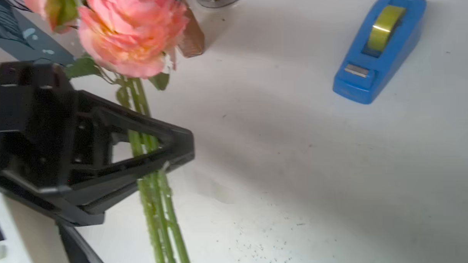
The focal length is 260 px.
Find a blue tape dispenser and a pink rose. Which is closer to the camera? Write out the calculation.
Blue tape dispenser: pixel (387, 36), depth ≈ 29.2 cm
Pink rose: pixel (134, 20), depth ≈ 16.1 cm
Compare the depths: 16.1 < 29.2
Answer: pink rose
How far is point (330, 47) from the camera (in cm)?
37.5
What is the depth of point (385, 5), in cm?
30.6
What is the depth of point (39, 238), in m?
0.143
